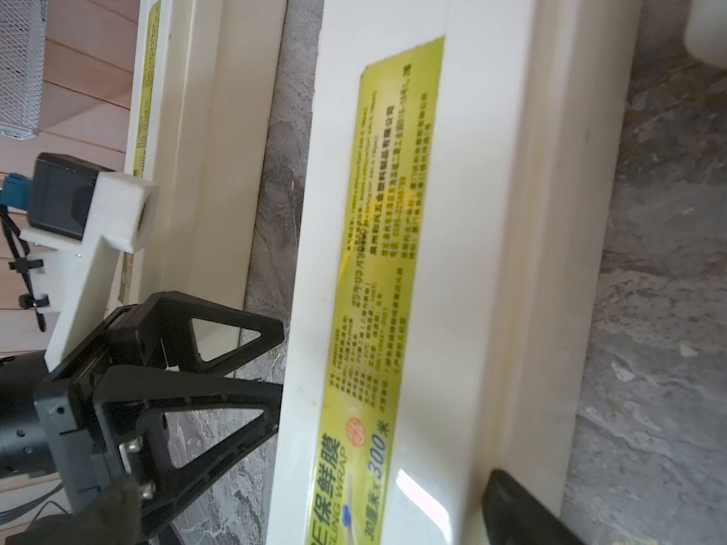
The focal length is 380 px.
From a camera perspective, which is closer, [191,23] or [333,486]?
[333,486]

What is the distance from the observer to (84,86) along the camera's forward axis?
521 mm

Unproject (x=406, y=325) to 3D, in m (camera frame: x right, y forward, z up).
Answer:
(0.011, 0.106, -0.014)

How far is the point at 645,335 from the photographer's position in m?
0.150

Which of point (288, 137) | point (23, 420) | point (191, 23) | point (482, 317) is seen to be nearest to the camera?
point (482, 317)

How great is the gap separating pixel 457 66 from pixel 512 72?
15 millimetres

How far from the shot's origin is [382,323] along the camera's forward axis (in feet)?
0.365

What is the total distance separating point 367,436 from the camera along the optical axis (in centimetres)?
11.2

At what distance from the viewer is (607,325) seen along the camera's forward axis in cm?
15.7

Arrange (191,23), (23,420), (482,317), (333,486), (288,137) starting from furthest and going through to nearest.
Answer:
(288,137) → (191,23) → (23,420) → (333,486) → (482,317)

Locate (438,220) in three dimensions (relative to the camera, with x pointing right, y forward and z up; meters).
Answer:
(0.018, 0.101, 0.012)

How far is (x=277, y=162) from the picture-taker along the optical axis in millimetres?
303

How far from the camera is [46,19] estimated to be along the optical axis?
476mm

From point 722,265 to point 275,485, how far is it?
0.167m

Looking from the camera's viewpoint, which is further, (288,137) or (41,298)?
(288,137)

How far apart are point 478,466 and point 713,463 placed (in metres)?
0.095

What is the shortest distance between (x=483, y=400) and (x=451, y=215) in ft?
0.140

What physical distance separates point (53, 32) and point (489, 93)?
667 millimetres

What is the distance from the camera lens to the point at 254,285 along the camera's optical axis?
317mm

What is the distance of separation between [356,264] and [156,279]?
0.196 metres

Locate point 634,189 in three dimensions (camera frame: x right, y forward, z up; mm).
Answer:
(98, 154, 28)

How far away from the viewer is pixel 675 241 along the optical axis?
146 mm

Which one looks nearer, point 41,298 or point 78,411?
point 78,411
